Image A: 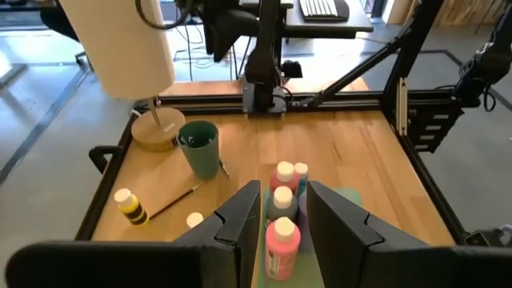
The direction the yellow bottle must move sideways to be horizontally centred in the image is right.
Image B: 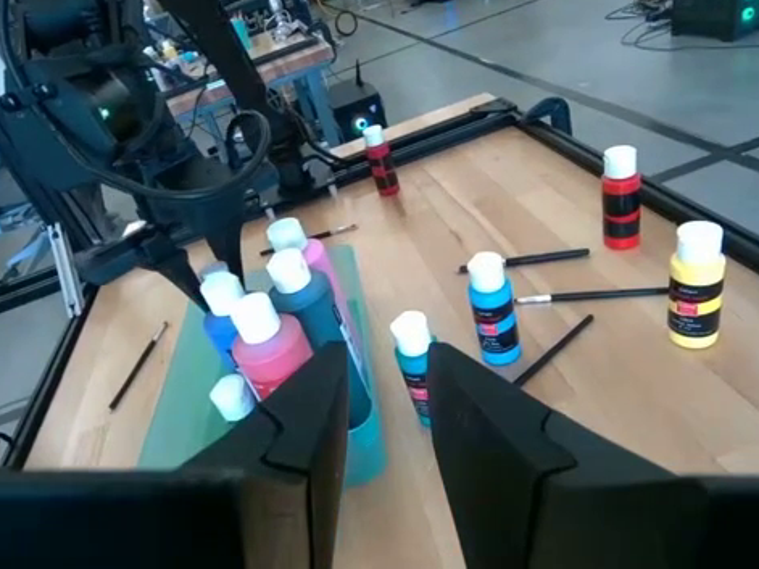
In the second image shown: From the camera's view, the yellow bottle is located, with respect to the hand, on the right.
